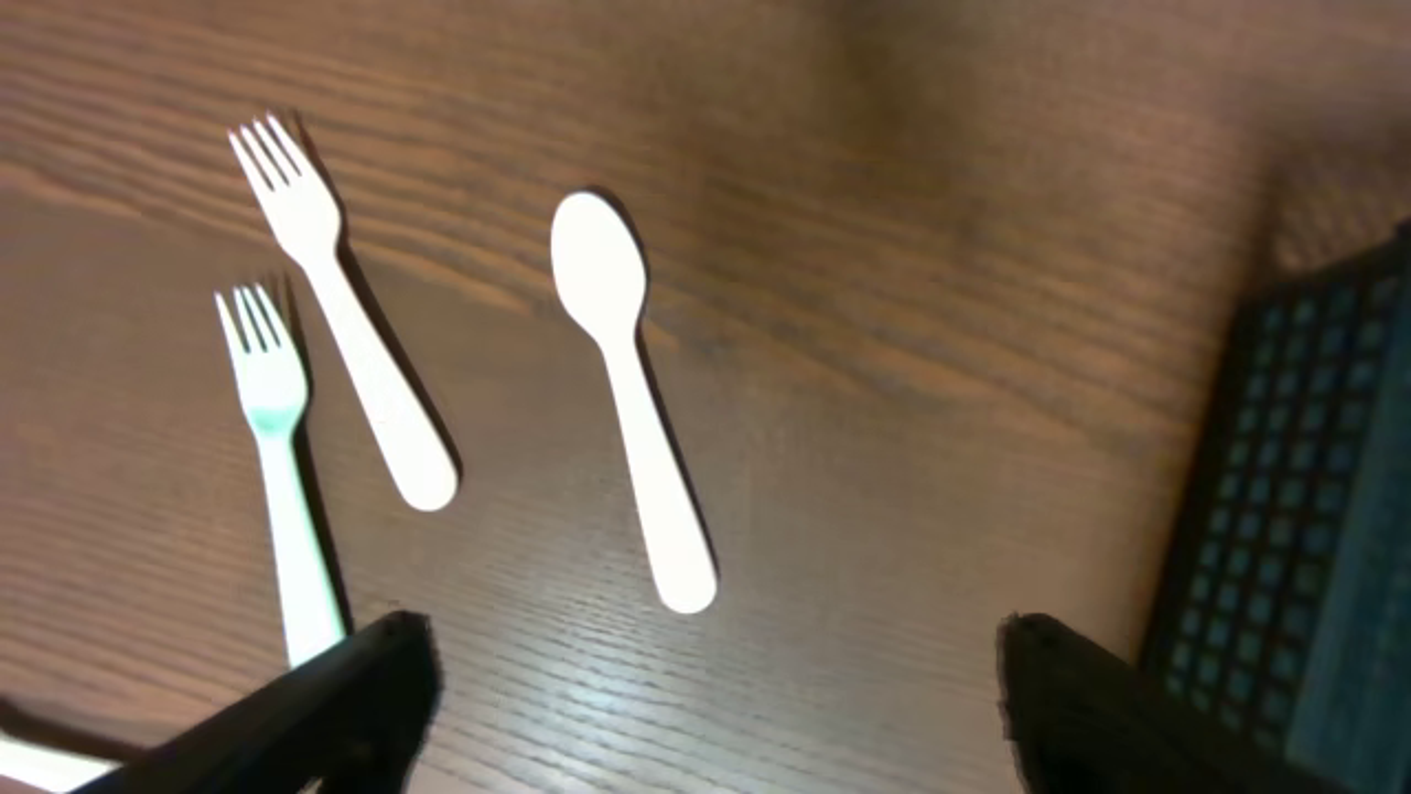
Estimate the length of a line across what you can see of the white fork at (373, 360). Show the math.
Physical size ~ 16.9 cm
Edges: (256, 119), (444, 506)
Size in pixels = sqrt((444 - 256)**2 + (506 - 119)**2) = 430 px
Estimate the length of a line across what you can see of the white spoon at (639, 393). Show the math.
Physical size ~ 16.3 cm
Edges: (573, 194), (709, 604)
Size in pixels = sqrt((709 - 573)**2 + (604 - 194)**2) = 432 px
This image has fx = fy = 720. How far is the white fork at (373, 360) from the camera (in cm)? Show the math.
Depth = focal length * physical size / size in pixels = 720 * 16.9 / 430 = 28.3 cm
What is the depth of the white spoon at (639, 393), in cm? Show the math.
Depth = focal length * physical size / size in pixels = 720 * 16.3 / 432 = 27.2 cm
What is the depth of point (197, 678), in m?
0.273
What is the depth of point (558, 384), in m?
0.276
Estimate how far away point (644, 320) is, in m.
0.276
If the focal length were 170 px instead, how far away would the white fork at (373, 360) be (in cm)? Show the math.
Depth = focal length * physical size / size in pixels = 170 * 16.9 / 430 = 6.7 cm
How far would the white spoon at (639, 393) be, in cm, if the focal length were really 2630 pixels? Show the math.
Depth = focal length * physical size / size in pixels = 2630 * 16.3 / 432 = 99.2 cm
